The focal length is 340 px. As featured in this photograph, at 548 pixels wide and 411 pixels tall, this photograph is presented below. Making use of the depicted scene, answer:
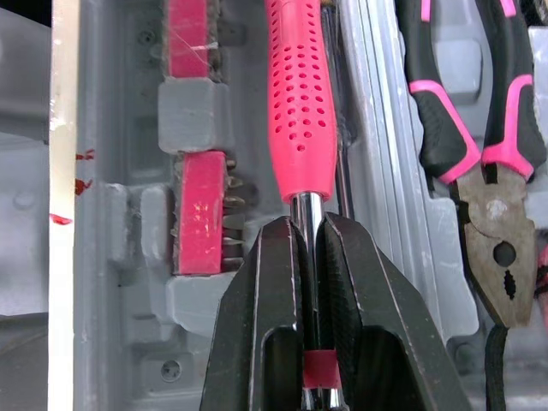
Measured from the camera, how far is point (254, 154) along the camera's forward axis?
5.56 inches

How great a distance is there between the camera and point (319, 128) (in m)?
0.10

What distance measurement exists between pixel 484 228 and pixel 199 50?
0.436 feet

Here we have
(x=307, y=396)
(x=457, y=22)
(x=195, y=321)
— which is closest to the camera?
(x=307, y=396)

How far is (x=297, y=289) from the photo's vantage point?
0.06m

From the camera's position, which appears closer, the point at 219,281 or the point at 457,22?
the point at 219,281

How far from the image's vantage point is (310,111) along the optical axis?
0.336 feet

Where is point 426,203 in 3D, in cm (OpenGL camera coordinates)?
(5.9, 0.0, -12.7)

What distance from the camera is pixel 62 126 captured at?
5.63 inches

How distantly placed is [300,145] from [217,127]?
0.152 feet

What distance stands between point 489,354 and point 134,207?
0.480 ft

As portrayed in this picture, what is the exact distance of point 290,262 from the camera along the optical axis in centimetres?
7.0

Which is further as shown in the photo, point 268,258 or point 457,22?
point 457,22

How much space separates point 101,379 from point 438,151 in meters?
0.15

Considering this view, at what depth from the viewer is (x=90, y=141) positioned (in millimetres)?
130

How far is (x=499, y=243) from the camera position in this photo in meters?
0.12

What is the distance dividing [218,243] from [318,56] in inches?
2.95

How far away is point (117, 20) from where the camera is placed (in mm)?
146

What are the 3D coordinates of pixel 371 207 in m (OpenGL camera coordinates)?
(0.037, -0.001, -0.127)

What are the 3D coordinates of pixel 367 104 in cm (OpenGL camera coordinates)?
(3.7, 3.9, -13.2)

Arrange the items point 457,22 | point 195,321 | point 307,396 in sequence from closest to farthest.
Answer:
point 307,396
point 195,321
point 457,22

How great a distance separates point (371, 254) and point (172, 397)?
0.10m

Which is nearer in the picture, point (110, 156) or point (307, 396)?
point (307, 396)
